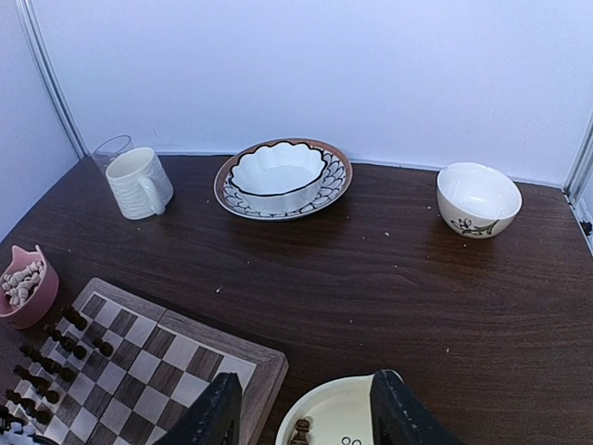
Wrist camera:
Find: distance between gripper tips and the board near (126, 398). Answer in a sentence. The board is 25.4 centimeters away.
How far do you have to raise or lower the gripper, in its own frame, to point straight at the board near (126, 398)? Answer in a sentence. The gripper's vertical error to the board near (126, 398), expressed in its own frame, is 16.7 centimeters down.
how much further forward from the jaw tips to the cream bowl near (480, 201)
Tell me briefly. 31.0 centimeters forward.
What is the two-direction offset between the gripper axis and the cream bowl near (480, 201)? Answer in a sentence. The sideways and vertical offset from the gripper's axis to the cream bowl near (480, 201) is 25.0 centimeters to the right and 4.8 centimeters down.
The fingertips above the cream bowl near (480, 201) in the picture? No.
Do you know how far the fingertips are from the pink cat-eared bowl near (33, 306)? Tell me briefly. Looks like 44.9 centimeters.
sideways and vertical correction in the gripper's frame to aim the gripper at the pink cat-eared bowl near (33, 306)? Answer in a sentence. The in-plane displacement from the gripper axis to the pink cat-eared bowl near (33, 306) amounts to 38.1 centimeters to the left and 15.4 centimeters down.
